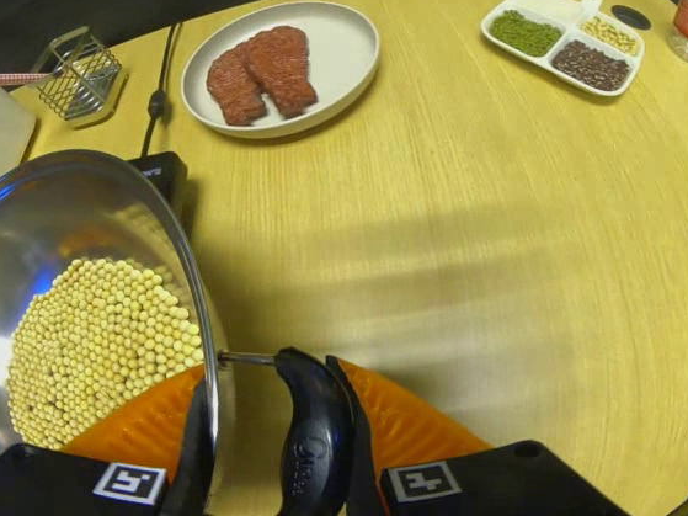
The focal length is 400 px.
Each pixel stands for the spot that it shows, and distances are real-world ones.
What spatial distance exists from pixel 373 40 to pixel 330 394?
1.185ft

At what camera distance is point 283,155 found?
0.33m

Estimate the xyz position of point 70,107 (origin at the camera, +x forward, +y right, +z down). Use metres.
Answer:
(0.367, -0.333, -0.202)

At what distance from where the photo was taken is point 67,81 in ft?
1.20

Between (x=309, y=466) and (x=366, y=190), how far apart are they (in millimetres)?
245

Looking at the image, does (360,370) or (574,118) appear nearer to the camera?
(360,370)

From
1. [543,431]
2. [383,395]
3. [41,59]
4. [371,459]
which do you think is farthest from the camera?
[41,59]

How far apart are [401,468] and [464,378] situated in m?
0.17

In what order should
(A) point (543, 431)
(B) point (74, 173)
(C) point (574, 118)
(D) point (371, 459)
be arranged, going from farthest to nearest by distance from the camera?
(C) point (574, 118)
(A) point (543, 431)
(B) point (74, 173)
(D) point (371, 459)

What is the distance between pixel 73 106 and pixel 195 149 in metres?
0.20

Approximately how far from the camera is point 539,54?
30.3 cm

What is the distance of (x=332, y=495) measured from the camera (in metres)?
0.09

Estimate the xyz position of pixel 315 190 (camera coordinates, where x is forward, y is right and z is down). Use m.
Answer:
(0.313, -0.022, -0.062)

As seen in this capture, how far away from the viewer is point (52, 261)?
21.3 cm

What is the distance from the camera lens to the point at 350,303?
0.900 feet

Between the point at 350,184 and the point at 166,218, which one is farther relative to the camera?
the point at 350,184

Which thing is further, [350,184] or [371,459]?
[350,184]

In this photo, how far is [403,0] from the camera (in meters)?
0.39

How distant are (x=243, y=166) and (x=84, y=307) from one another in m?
0.20

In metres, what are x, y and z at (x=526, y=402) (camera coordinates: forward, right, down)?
(0.225, 0.122, 0.109)

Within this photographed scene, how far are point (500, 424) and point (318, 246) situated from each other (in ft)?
0.64

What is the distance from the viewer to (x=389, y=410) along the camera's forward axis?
114 millimetres

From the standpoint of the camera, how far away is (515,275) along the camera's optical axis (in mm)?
259
